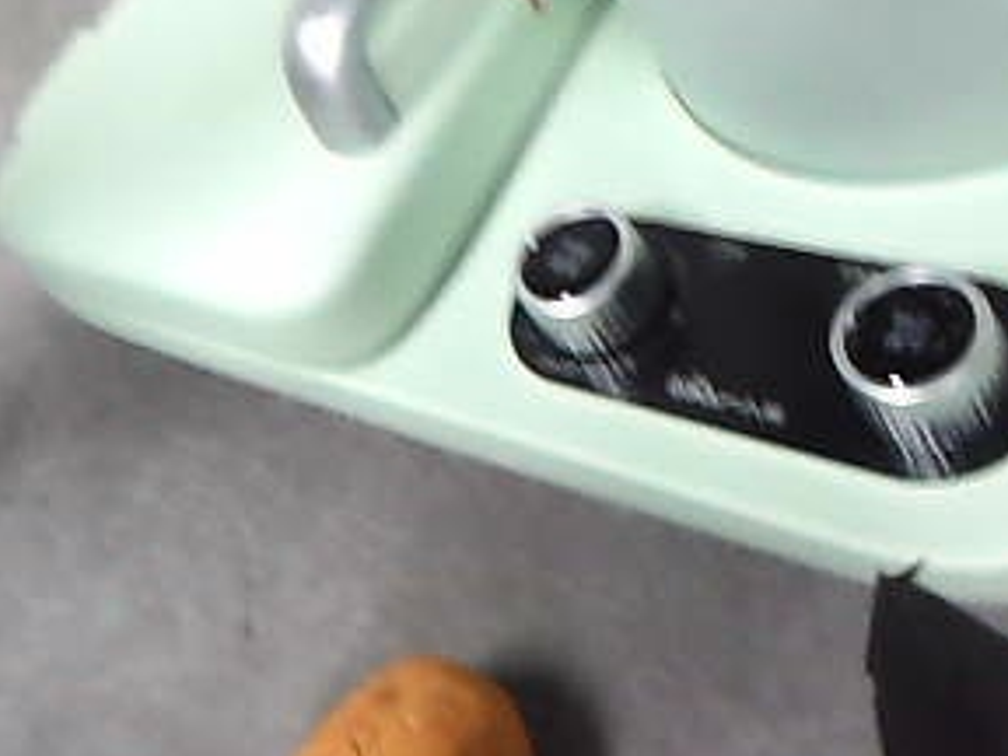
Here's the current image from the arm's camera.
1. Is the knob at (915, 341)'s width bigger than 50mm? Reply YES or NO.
NO.
